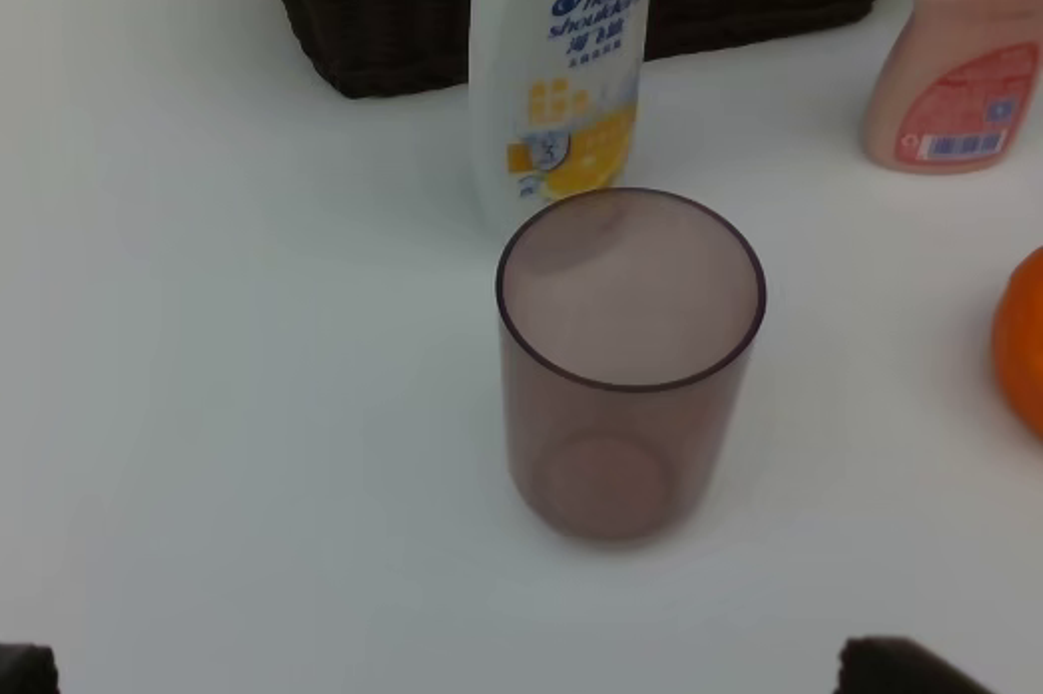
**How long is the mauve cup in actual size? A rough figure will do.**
about 11 cm

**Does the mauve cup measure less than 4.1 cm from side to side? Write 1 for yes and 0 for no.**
0

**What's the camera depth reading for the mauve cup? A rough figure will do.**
about 37 cm

